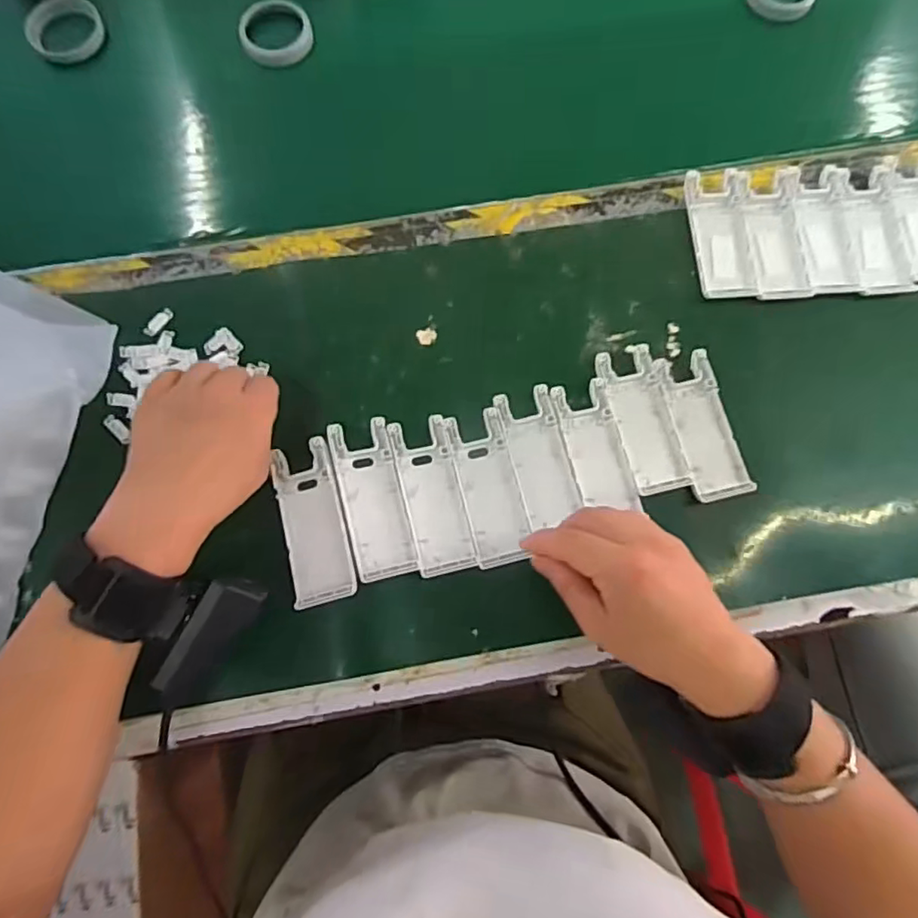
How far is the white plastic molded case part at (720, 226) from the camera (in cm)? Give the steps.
Edge pixels: (724, 171), (736, 299)
Real size ≈ 9.5 cm
Apparent size = sqrt((736 - 724)^2 + (299 - 171)^2) = 129 px
Focal length ≈ 600 px
Depth = focal length * real size / apparent size = 600 * 9.5 / 129 = 44.2 cm
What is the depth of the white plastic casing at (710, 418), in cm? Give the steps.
Edge pixels: (692, 352), (738, 496)
Real size ≈ 10.5 cm
Apparent size = sqrt((738 - 692)^2 + (496 - 352)^2) = 151 px
Depth = focal length * real size / apparent size = 600 * 10.5 / 151 = 41.7 cm
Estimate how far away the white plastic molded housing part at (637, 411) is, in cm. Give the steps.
Edge pixels: (604, 352), (652, 495)
Real size ≈ 10.5 cm
Apparent size = sqrt((652 - 604)^2 + (495 - 352)^2) = 151 px
Depth = focal length * real size / apparent size = 600 * 10.5 / 151 = 41.7 cm
